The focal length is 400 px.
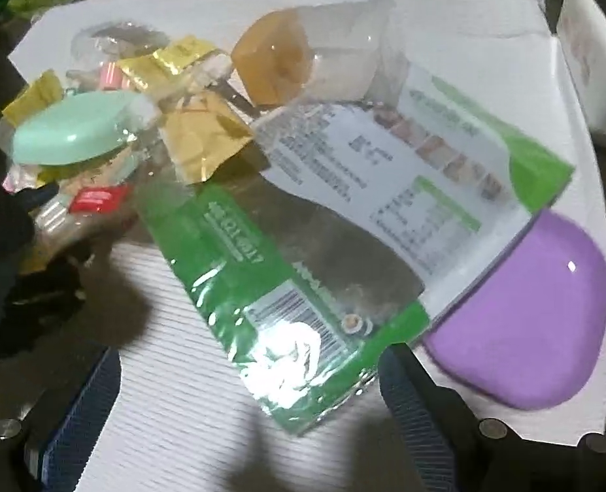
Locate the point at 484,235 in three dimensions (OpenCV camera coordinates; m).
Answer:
(0.117, -0.006, 0.239)

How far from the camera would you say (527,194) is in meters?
0.25

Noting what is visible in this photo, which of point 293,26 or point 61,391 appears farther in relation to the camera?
point 293,26

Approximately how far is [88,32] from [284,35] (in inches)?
10.30

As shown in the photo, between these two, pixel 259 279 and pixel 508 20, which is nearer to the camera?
pixel 259 279

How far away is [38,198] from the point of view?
0.25m

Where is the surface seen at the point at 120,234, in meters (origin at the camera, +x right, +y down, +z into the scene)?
(-0.150, -0.009, 0.308)

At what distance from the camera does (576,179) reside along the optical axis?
270 mm

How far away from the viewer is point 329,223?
0.25m

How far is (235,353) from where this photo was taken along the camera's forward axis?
21.4 centimetres

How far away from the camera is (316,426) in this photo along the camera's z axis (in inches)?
8.85

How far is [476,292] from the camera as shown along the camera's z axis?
234mm

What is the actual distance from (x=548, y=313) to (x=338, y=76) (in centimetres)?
25.4

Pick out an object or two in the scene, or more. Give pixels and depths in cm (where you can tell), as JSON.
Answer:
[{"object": "big green-and-clear bag", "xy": [324, 220]}, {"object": "purple oval container", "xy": [527, 318], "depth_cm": 22.7}, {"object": "white table", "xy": [193, 488], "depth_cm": 21.3}]

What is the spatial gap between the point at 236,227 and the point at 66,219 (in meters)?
0.12

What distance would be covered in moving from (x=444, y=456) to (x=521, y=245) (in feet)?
0.67

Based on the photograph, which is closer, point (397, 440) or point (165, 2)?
point (397, 440)

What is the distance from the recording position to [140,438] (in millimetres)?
231
